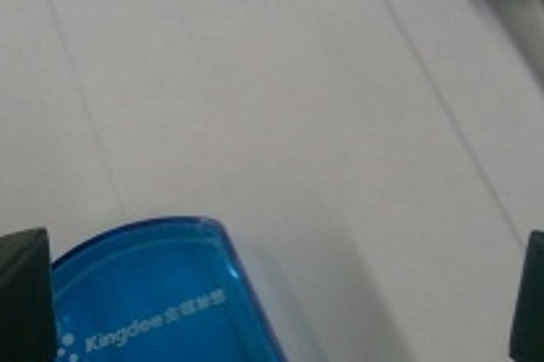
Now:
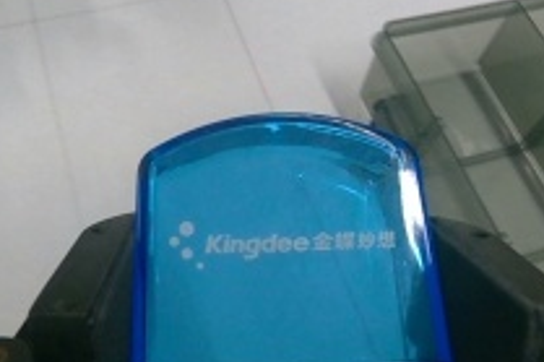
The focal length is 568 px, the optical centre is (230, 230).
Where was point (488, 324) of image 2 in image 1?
on the gripper
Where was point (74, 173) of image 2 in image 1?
[62, 17]
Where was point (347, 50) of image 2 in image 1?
out of view
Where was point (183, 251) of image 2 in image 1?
moved
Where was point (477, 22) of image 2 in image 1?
out of view
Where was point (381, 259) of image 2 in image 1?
moved
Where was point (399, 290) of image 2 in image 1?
moved
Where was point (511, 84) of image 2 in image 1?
out of view
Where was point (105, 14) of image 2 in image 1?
out of view
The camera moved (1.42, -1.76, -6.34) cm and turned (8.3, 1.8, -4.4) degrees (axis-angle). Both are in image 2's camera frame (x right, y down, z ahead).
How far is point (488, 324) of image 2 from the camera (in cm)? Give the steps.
Match in image 1: it moves with the camera, so can't triangulate
Estimated depth ≈ 7.5 cm
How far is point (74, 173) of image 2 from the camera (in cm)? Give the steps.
Match in image 1: (62, 17)
Lens distortion: small
With the camera's turn undone = (62, 17) rotated by (-8.3, -1.8, 4.4) degrees = (63, 93)
Shift in y = 93 - 173 = -80 px
Pixels from centre = 93 - 230 = -137 px
Depth = (focal length · move down - pixels from centre · move ahead) / shift = (568 · (-1.76) - (-137) · (-6.34)) / (-80) = (-999.68 - 868.58) / (-80) = -1868.26 / (-80) = 23.4 cm
